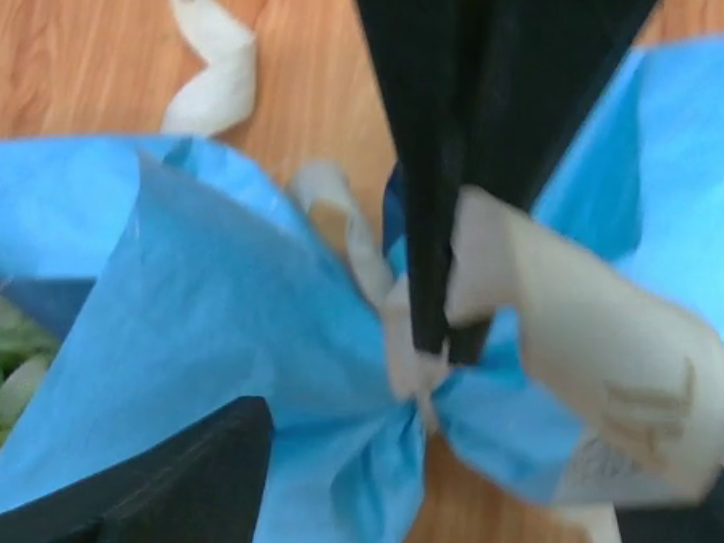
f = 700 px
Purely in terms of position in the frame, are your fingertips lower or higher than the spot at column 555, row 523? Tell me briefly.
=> The fingertips are higher in the frame.
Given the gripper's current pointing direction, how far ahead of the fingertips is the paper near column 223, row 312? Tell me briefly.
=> About 0.028 m.
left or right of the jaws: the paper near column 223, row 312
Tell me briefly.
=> Left.
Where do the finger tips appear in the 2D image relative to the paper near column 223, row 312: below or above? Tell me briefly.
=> The finger tips appear below the paper near column 223, row 312 in the 2D image.
